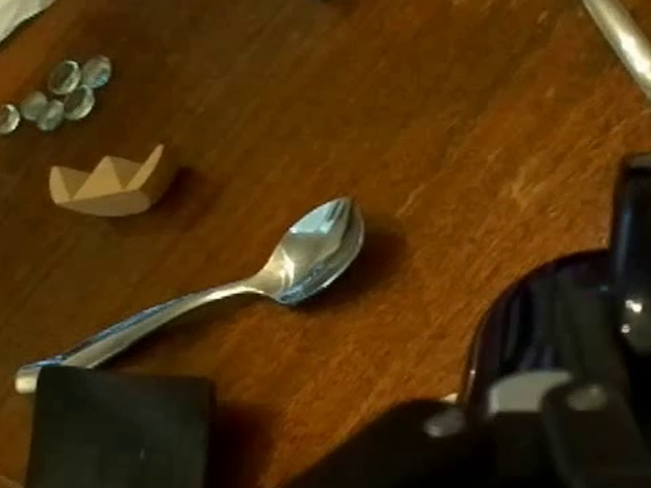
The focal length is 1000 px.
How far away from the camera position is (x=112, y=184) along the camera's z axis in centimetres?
50.2

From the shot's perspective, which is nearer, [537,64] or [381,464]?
[381,464]

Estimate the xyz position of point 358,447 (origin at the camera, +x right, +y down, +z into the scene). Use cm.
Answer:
(0.4, 2.3, 11.5)

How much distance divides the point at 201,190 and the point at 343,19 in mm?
109

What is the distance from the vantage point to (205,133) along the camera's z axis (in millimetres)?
518

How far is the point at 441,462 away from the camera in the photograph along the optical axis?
4.37 inches

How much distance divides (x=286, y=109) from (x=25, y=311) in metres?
0.173

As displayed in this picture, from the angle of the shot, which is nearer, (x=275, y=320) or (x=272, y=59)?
(x=275, y=320)

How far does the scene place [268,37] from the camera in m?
0.520

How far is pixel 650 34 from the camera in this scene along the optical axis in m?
0.393

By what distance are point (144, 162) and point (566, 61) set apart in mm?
231

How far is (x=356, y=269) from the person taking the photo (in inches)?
17.04

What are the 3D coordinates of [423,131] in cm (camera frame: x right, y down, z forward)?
(4.4, -5.0, 44.1)

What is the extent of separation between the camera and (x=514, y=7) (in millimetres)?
438

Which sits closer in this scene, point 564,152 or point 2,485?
point 564,152

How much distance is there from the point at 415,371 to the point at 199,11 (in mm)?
261

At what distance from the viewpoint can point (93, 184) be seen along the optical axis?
1.671 ft
